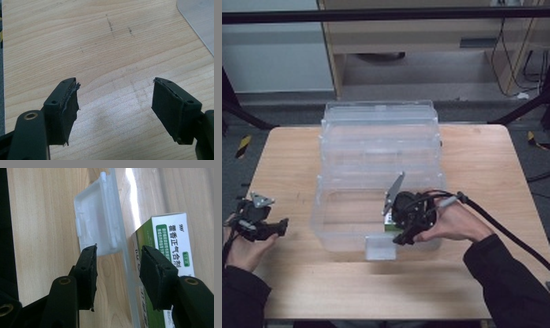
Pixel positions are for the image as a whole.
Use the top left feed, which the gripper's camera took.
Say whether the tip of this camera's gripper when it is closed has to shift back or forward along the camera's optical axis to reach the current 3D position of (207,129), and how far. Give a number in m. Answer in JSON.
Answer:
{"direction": "back", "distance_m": 0.050}

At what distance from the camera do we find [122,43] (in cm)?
17.5

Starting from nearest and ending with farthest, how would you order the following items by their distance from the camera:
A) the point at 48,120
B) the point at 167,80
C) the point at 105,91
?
the point at 48,120, the point at 167,80, the point at 105,91

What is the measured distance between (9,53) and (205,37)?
245mm

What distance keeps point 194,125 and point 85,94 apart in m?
0.106

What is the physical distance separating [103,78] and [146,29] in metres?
0.080

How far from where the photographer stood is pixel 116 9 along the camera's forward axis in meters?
0.195

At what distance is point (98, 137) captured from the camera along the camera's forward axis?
140mm

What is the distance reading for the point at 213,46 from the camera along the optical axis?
0.522 ft

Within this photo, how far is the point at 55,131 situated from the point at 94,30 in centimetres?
14.7

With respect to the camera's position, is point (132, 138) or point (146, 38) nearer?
point (132, 138)

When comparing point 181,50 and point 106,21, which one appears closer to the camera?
point 181,50

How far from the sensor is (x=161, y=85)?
93 millimetres

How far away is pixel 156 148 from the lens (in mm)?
131

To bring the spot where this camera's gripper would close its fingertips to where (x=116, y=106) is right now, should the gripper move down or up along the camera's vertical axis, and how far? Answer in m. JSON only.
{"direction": "down", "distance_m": 0.020}

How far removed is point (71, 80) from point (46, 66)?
0.096 meters

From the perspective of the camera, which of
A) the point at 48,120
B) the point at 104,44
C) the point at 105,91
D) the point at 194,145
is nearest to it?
the point at 48,120

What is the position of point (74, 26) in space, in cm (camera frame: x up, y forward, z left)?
(7.2, 19.3, 4.4)

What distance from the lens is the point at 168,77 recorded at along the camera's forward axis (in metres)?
0.153

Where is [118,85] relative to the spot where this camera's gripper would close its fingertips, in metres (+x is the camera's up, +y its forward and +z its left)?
(0.001, 0.043, -0.007)

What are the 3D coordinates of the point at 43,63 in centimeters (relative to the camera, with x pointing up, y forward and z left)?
(2.1, 17.9, 8.0)

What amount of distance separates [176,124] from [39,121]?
6.9 cm

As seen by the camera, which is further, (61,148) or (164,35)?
(164,35)

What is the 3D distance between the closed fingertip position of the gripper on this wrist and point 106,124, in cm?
4.8

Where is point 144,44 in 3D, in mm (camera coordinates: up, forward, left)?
(42, 171, -43)

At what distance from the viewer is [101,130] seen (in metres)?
0.142

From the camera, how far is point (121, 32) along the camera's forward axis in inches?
7.09
